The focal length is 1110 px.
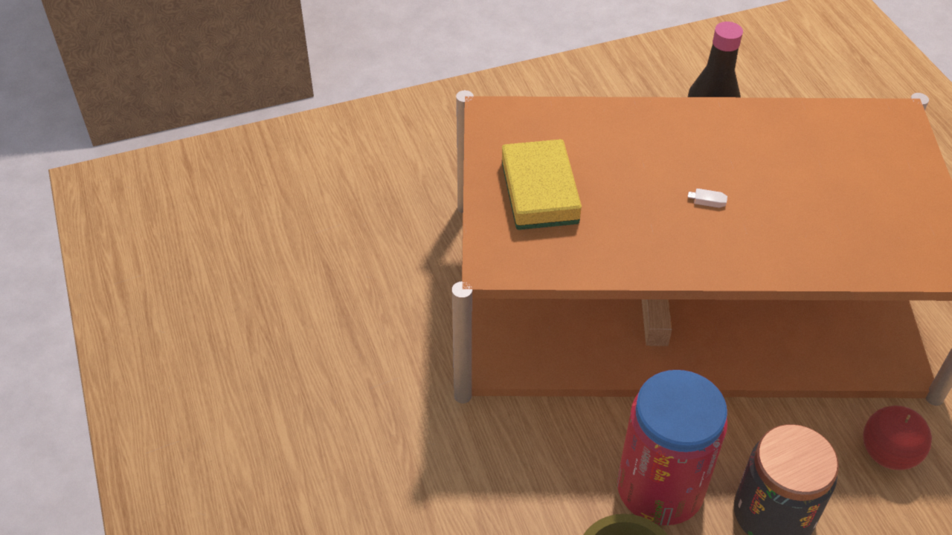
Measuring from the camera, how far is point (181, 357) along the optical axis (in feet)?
3.937

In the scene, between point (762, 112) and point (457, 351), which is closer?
point (457, 351)

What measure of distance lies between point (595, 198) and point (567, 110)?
0.134 meters

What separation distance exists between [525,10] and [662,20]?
33.4 cm

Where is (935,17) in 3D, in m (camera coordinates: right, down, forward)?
(1.121, -0.611, 2.706)

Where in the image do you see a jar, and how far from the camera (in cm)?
(786, 482), 98.4 cm

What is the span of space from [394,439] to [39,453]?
102.8 cm

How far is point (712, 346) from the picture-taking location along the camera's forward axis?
119.6cm

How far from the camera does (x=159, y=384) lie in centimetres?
117.7

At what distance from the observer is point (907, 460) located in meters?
1.078

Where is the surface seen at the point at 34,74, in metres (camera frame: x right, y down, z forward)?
(-1.016, -0.444, 2.552)

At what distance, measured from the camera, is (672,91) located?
1.488 m

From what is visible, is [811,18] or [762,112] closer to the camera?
[762,112]

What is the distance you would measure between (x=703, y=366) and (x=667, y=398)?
202 millimetres

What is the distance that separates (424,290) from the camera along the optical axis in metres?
1.262

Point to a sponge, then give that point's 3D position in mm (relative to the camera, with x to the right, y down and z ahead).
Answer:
(541, 184), at (64, -81, 1088)

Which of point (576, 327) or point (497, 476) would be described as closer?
point (497, 476)

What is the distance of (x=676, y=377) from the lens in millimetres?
1006

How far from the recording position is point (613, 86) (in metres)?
1.493
